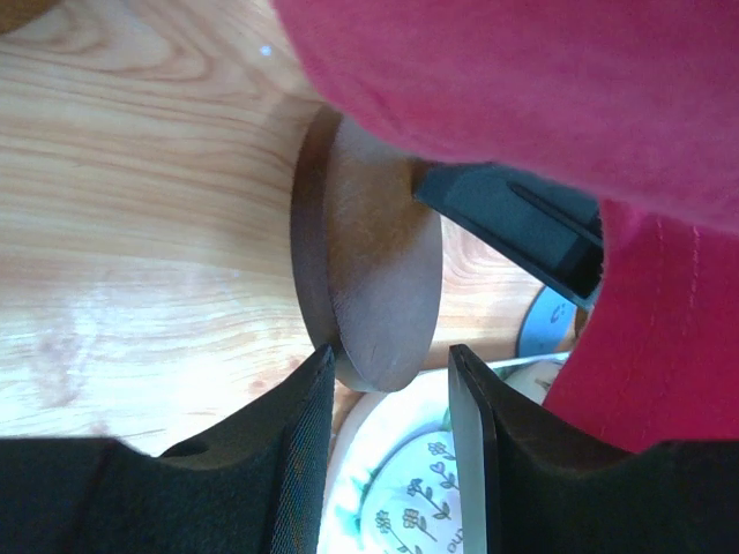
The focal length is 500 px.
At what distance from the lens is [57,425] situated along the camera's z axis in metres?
0.163

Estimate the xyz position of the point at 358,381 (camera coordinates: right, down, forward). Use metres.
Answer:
(-0.003, 0.036, 0.173)

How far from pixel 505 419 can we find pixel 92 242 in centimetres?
12.9

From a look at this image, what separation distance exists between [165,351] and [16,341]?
44mm

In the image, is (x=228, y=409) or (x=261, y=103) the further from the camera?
(x=228, y=409)

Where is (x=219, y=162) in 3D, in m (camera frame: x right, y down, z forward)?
(-0.049, -0.038, 0.168)

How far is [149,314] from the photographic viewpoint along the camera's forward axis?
0.171m

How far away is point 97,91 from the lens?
0.138 metres

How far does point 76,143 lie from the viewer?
140 millimetres

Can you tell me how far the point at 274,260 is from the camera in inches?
7.72

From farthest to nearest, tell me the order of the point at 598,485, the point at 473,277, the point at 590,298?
the point at 473,277
the point at 590,298
the point at 598,485

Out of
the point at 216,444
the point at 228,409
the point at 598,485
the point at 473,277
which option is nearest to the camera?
the point at 598,485

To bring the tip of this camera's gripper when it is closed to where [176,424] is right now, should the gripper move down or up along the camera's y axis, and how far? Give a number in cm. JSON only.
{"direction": "down", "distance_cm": 3.6}

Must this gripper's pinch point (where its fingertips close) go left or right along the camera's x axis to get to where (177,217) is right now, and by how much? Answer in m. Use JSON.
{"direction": "left", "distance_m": 0.071}

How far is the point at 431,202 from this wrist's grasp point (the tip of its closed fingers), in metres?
0.068

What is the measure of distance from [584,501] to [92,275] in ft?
0.500

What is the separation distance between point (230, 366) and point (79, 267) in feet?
0.229

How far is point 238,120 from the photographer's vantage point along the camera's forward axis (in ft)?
0.547

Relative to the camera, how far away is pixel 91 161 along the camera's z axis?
0.469 ft

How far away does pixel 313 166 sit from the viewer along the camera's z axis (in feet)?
0.472

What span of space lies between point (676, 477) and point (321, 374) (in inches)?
3.27

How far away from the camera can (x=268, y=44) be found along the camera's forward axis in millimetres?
164

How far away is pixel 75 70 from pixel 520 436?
0.457 feet

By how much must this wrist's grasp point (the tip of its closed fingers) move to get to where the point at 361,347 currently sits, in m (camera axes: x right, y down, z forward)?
(-0.011, 0.003, 0.013)

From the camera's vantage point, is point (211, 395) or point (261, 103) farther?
point (211, 395)

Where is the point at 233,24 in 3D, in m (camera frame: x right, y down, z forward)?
(-0.041, -0.077, 0.155)

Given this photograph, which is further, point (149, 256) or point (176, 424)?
point (176, 424)
